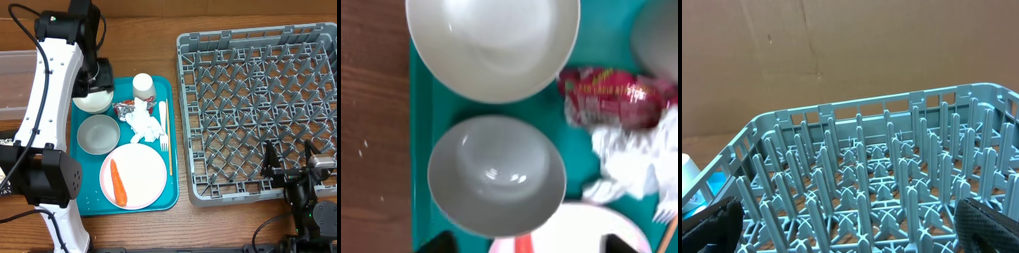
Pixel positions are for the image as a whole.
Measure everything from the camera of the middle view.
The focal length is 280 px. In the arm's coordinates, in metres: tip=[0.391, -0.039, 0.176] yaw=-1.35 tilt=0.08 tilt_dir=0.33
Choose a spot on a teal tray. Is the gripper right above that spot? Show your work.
Teal tray: pixel (423, 121)
Going straight down, the gripper lands at: (531, 112)
Offset right in the picture ≈ -0.102 m
Offset up in the picture ≈ -0.007 m
Picture right, in the arm's axes = (cos(yaw), sin(yaw)) = (cos(-1.35), sin(-1.35)) = (0.219, -0.976)
Picture up, in the arm's axes = (-sin(yaw), cos(yaw)) = (0.976, 0.219)
Move = offset right * picture right + offset up * picture up = -0.102 * (0.219, -0.976) + (-0.007) * (0.976, 0.219) = (-0.029, 0.098) m
Target = tip + move = (0.391, -0.039) + (-0.029, 0.098) = (0.362, 0.059) m
Distance to move = sqrt((-0.029)^2 + 0.098^2) = 0.102 m
Lined up (within 0.02 m)? 0.102 >= 0.02, so no
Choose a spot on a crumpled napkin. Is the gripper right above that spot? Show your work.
Crumpled napkin: pixel (641, 163)
Going straight down, the gripper lands at: (531, 112)
Offset right in the picture ≈ 0.095 m
Offset up in the picture ≈ -0.033 m
Picture right, in the arm's axes = (cos(yaw), sin(yaw)) = (cos(-1.35), sin(-1.35)) = (0.219, -0.976)
Picture up, in the arm's axes = (-sin(yaw), cos(yaw)) = (0.976, 0.219)
Move = offset right * picture right + offset up * picture up = 0.095 * (0.219, -0.976) + (-0.033) * (0.976, 0.219) = (-0.011, -0.100) m
Target = tip + move = (0.391, -0.039) + (-0.011, -0.100) = (0.380, -0.139) m
Distance to move = sqrt((-0.011)^2 + (-0.100)^2) = 0.101 m
Lined up (within 0.02 m)? 0.101 >= 0.02, so no
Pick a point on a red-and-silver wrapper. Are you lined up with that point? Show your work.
Red-and-silver wrapper: pixel (623, 90)
Going straight down, the gripper lands at: (531, 112)
Offset right in the picture ≈ 0.069 m
Offset up in the picture ≈ 0.031 m
Picture right, in the arm's axes = (cos(yaw), sin(yaw)) = (cos(-1.35), sin(-1.35)) = (0.219, -0.976)
Picture up, in the arm's axes = (-sin(yaw), cos(yaw)) = (0.976, 0.219)
Move = offset right * picture right + offset up * picture up = 0.069 * (0.219, -0.976) + 0.031 * (0.976, 0.219) = (0.045, -0.061) m
Target = tip + move = (0.391, -0.039) + (0.045, -0.061) = (0.436, -0.100) m
Distance to move = sqrt(0.045^2 + (-0.061)^2) = 0.076 m
Lined up (within 0.02 m)? 0.076 >= 0.02, so no
